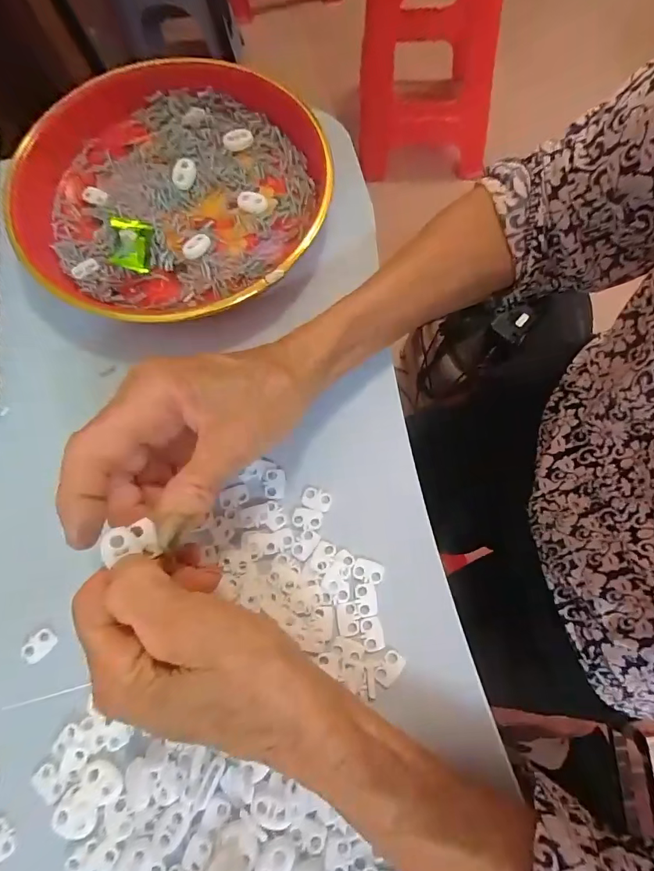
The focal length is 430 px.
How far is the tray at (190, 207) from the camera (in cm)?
31.3
